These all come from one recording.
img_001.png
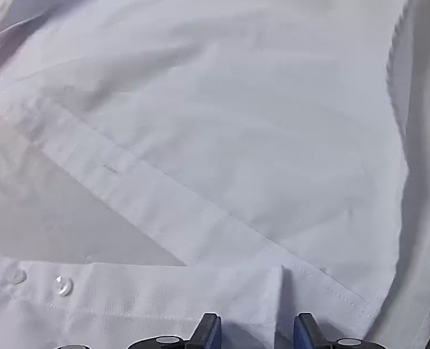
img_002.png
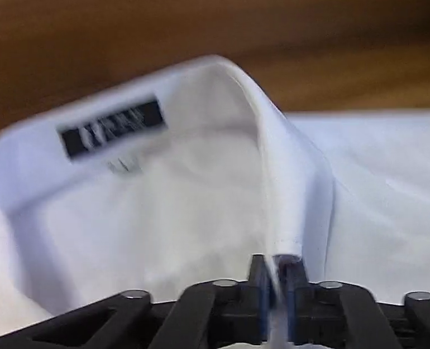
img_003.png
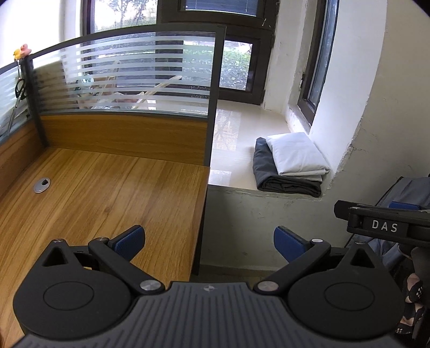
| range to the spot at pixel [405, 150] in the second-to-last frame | 237 millimetres |
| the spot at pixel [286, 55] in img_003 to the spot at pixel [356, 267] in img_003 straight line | 1359 millimetres |
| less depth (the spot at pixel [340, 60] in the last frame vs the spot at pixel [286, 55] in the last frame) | The spot at pixel [340, 60] in the last frame |
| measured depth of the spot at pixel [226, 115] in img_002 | 222 millimetres |
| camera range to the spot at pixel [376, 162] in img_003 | 552 millimetres |
